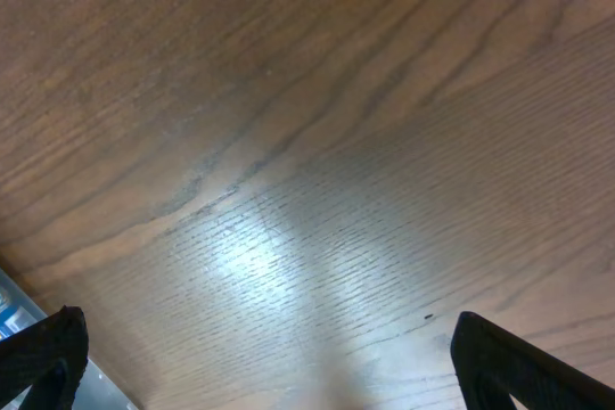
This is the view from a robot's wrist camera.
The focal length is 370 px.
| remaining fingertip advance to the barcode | 124 millimetres |
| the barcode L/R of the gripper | left |
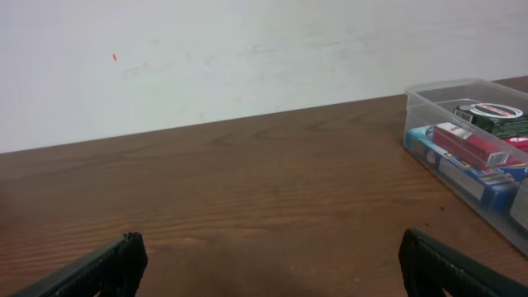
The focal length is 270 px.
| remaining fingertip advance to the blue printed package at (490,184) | 187 millimetres |
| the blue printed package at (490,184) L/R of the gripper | right |
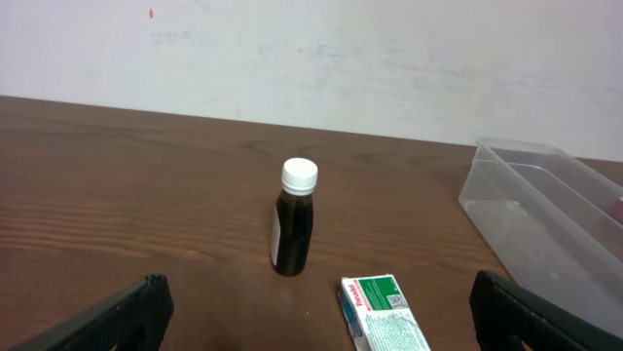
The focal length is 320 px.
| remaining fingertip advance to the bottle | 161 millimetres |
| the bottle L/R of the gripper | left |
